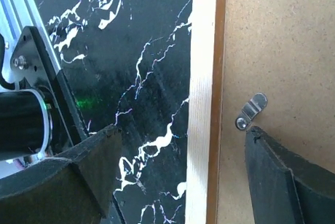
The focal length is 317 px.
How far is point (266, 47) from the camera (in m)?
0.146
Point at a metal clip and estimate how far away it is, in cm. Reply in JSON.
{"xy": [250, 112], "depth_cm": 15.3}
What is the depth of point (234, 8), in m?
0.156
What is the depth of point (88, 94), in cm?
26.8
